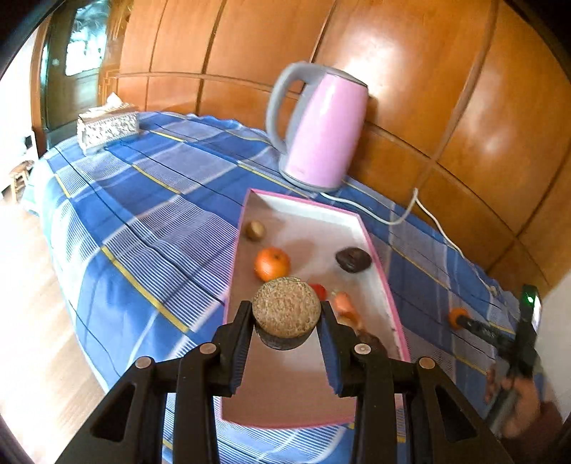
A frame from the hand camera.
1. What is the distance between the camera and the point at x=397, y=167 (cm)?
48.9 cm, roughly.
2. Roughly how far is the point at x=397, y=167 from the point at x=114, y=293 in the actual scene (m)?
Around 0.627 m.
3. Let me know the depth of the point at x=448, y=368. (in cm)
Roughly 22.2 cm.
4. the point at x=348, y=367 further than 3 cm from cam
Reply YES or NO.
YES.
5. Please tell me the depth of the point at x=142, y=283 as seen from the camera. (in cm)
Its depth is about 19.8 cm.
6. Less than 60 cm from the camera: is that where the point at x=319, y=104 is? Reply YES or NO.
YES.
